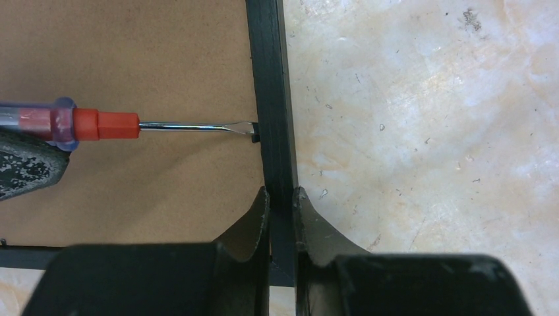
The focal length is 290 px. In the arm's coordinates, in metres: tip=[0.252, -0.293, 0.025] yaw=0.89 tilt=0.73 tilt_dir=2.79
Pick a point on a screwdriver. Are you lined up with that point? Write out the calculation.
Screwdriver: pixel (62, 124)
Spot straight below the gripper: (285, 193)
Error right in the picture ≈ -0.067 m
Error up in the picture ≈ 0.040 m
Picture right, in the arm's axes = (cos(yaw), sin(yaw)) = (cos(0.89), sin(0.89)) = (0.629, 0.777)
Picture up, in the arm's axes = (-sin(yaw), cos(yaw)) = (-0.777, 0.629)
Move = error right × picture right + error up × picture up = -0.067 × (0.629, 0.777) + 0.040 × (-0.777, 0.629) = (-0.073, -0.027) m
Goal = tip + move = (0.252, -0.293) + (-0.073, -0.027) = (0.179, -0.320) m
Length of the move = √((-0.073)² + (-0.027)²) = 0.078 m
Lined up (within 0.02 m)? 0.078 ≥ 0.02, so no
